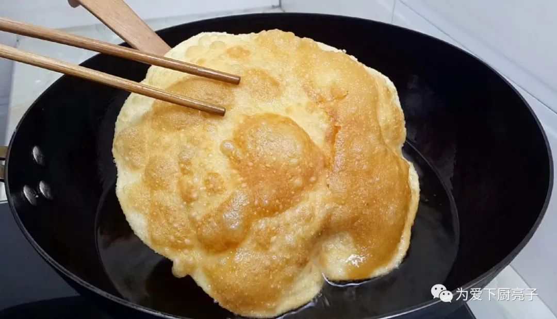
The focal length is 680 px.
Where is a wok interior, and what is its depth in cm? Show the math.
Pixel: (432, 108)
Opposite edges: (11, 151), (541, 135)
Size in the image = √((541 − 11)² + (151 − 135)²) = 530 px
Physical size ≈ 34.3 cm
Distance = focal length × physical size ÷ size in the image = 680 × 34.3 ÷ 530 = 44.0 cm
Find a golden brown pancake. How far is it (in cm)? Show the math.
Pixel: (268, 170)
Opposite edges: (115, 141), (415, 199)
Size in the image = √((415 − 115)² + (199 − 141)²) = 306 px
Physical size ≈ 17.0 cm
Distance = focal length × physical size ÷ size in the image = 680 × 17.0 ÷ 306 = 37.8 cm
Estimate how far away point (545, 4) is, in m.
0.39
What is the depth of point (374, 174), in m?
0.38
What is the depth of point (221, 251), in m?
0.36
